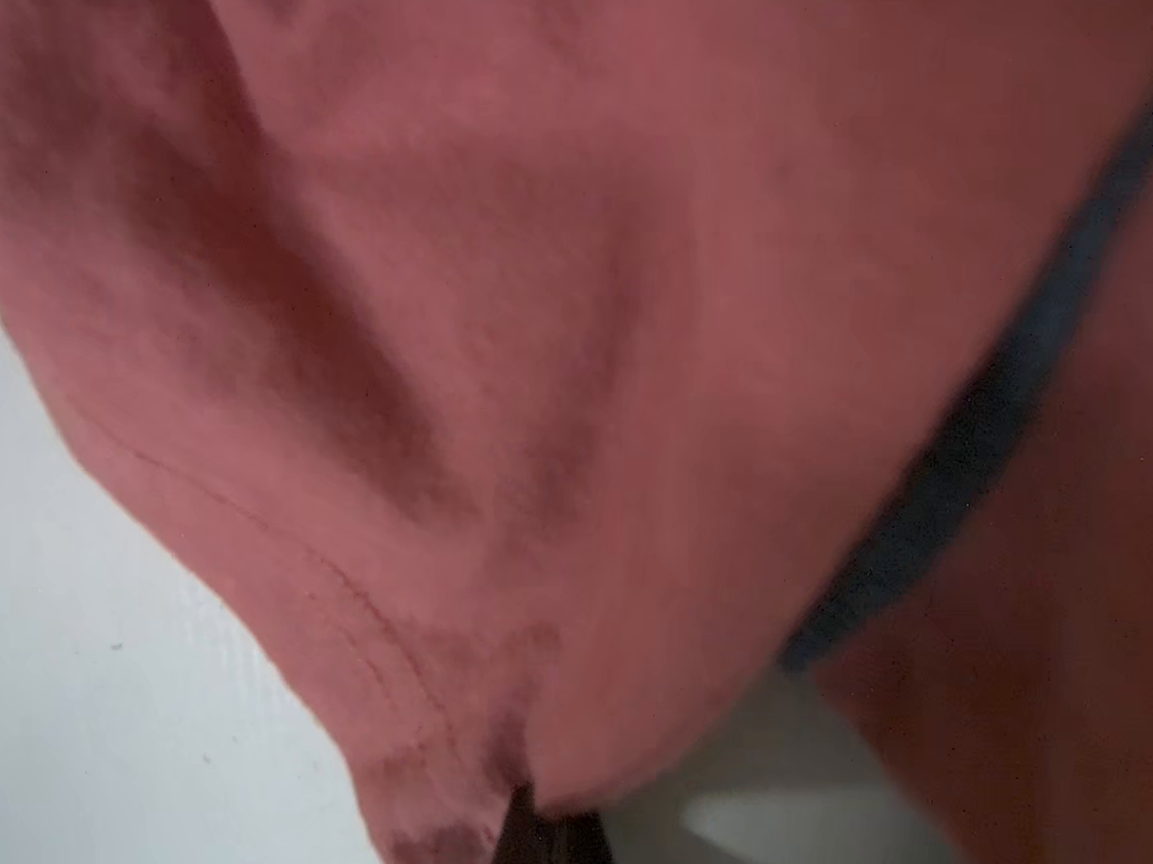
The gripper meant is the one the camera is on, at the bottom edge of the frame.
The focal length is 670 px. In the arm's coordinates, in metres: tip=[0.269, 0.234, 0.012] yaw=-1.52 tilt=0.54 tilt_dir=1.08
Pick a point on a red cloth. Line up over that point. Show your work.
Red cloth: at (523, 191)
Spot straight below the gripper: (555, 795)
Offset right in the picture: about 0.005 m, ignoring height (the point only appears left of the landing spot because of the viewpoint)
Offset up in the picture: about 0.077 m
Picture right, in the arm's axes = (cos(yaw), sin(yaw)) = (cos(-1.52), sin(-1.52)) = (0.051, -0.999)
Picture up, in the arm's axes = (-sin(yaw), cos(yaw)) = (0.999, 0.051)
Move = offset right * picture right + offset up * picture up = 0.005 * (0.051, -0.999) + 0.077 * (0.999, 0.051) = (0.077, -0.001) m
New position = tip + move = (0.269, 0.234) + (0.077, -0.001) = (0.346, 0.233) m
Distance to move = sqrt(0.077^2 + (-0.001)^2) = 0.077 m
Lined up already (within 0.02 m)? 0.077 >= 0.02, so no
